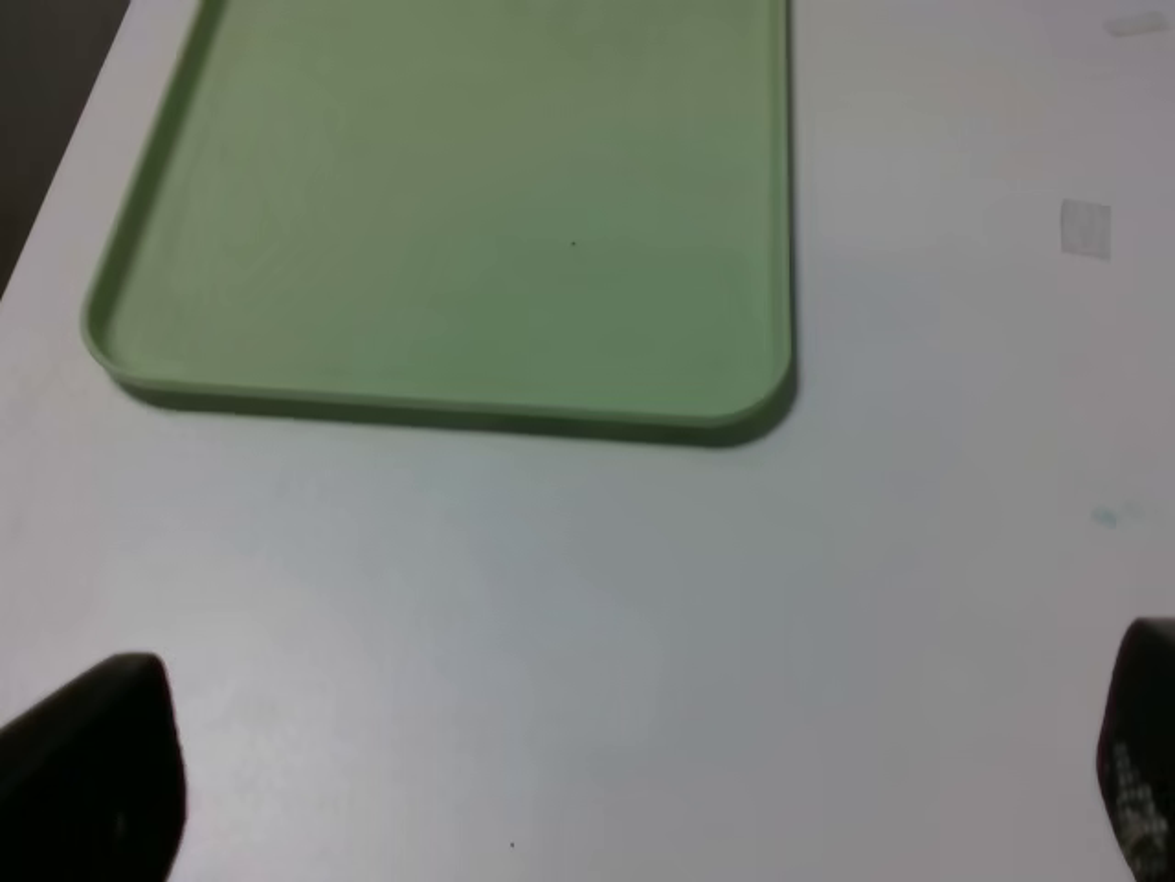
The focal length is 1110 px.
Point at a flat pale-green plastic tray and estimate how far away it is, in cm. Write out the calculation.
Location: (459, 219)
Edge pixels: (118, 223), (792, 223)
Size in pixels = 792 − 118 = 674 px
Physical size ≈ 27.6 cm
Depth = focal length × physical size ÷ size in pixels = 1110 × 27.6 ÷ 674 = 45.5 cm
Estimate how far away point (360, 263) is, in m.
0.46
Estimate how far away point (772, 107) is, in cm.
50.5
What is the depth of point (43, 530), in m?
0.40
